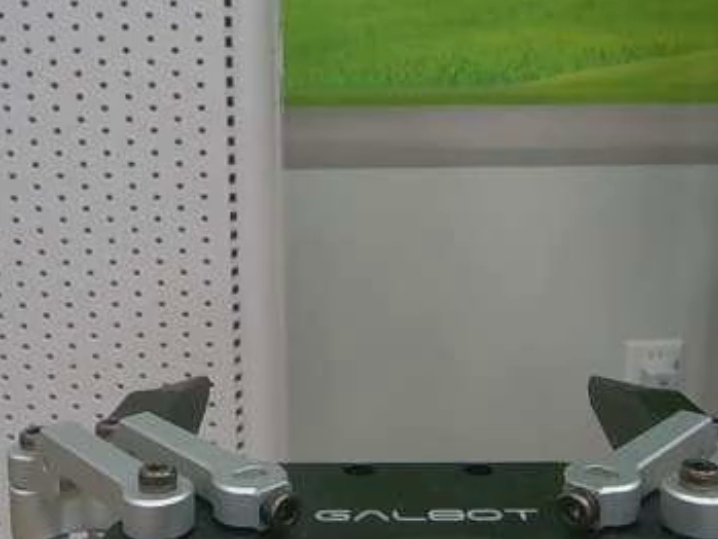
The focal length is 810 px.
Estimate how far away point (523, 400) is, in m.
1.194
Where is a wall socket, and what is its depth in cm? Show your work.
Position in the image: (651, 358)
Opposite edges: (626, 364), (681, 364)
Span in the image = 681 − 626 = 55 px
Actual span ≈ 8.1 cm
Distance from the camera = focal length × actual span / span in the image = 810 × 8.1 / 55 = 119.3 cm
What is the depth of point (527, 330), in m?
1.172
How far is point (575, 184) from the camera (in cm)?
113.1
